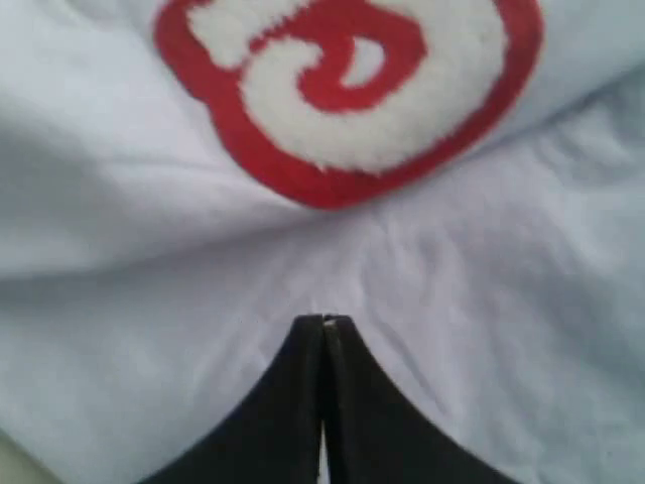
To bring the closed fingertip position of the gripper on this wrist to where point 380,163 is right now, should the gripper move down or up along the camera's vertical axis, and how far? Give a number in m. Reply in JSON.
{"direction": "up", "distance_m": 0.050}

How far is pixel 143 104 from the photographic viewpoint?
0.175m

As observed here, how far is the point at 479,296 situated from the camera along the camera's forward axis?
0.154 metres

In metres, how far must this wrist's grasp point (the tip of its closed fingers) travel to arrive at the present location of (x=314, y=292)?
0.038

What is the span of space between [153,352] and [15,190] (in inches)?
3.03

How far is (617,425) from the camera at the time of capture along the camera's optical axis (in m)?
0.148

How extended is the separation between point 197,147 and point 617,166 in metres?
0.133

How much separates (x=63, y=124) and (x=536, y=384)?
180 millimetres

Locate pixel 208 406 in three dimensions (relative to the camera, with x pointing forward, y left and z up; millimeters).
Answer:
(163, 37, -61)

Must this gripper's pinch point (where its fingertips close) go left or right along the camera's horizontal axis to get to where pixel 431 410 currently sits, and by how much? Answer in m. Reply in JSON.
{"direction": "right", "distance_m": 0.032}

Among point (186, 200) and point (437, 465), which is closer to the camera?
point (437, 465)

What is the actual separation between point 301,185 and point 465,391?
0.083 m

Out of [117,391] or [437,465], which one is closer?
[437,465]

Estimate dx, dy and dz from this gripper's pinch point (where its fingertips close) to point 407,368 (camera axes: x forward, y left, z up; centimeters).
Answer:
(3.5, -2.5, -1.4)

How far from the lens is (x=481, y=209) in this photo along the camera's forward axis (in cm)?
15.6

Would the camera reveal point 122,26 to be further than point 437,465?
Yes

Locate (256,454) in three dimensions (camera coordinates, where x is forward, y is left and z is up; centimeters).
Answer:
(6.4, 0.8, -3.0)

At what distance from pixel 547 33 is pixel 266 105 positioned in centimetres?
9.2

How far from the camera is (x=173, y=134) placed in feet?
0.564

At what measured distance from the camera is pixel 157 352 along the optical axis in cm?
16.6

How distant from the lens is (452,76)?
0.525ft

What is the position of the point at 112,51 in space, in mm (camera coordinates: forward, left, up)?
(178, 74, 60)

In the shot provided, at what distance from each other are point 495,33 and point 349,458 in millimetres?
140

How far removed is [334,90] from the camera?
165 millimetres

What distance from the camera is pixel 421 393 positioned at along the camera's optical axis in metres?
0.154
